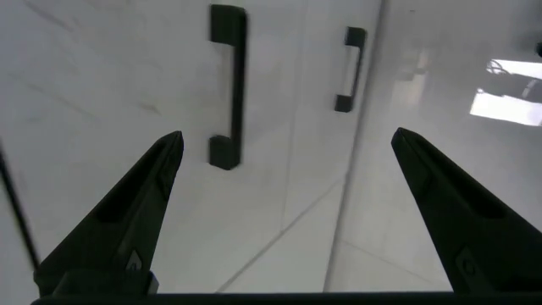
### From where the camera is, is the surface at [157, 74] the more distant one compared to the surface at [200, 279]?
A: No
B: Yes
A: No

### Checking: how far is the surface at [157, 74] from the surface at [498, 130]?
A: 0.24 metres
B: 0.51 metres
B: 0.51 metres

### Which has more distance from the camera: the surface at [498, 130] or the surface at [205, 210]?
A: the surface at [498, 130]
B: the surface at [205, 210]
A: the surface at [498, 130]

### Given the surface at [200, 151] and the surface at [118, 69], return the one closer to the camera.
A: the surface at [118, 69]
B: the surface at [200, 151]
A: the surface at [118, 69]

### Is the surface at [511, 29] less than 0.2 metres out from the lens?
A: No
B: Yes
A: No

